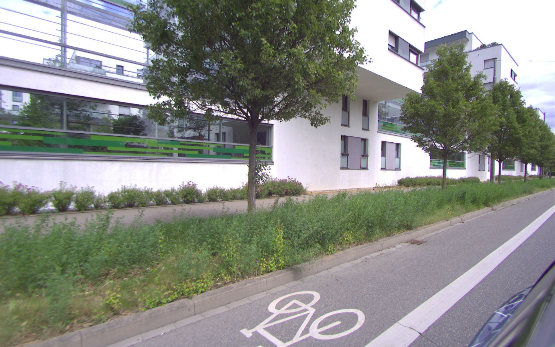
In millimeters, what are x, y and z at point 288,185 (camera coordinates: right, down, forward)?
(752, 744, 14323)

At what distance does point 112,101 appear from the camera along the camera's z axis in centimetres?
1042

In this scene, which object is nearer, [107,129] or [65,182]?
[65,182]

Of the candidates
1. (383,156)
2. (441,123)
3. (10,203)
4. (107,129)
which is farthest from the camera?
(383,156)

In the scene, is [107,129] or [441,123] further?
[441,123]

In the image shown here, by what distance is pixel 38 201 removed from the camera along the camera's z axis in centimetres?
790

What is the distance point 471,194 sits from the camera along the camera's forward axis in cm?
1115

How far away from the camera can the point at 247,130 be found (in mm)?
19279

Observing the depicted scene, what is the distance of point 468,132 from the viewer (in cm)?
1219

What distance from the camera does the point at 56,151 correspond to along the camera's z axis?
9.48m

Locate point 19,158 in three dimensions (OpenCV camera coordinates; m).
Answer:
(-7.75, -0.33, 8.74)

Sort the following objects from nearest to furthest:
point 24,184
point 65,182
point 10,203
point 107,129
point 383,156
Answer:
point 10,203
point 24,184
point 65,182
point 107,129
point 383,156

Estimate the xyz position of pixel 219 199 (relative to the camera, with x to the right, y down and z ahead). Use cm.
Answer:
(-225, 117, 1188)

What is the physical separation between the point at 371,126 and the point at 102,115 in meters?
17.9

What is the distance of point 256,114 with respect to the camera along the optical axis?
5.62 metres

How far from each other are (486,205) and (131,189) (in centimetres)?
1400

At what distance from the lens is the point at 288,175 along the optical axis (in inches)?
642

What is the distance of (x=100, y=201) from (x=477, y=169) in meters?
46.7

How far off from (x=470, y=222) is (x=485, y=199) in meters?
4.61

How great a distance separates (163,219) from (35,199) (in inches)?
135

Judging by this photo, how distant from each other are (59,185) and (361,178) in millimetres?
17948

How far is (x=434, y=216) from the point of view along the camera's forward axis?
28.3ft
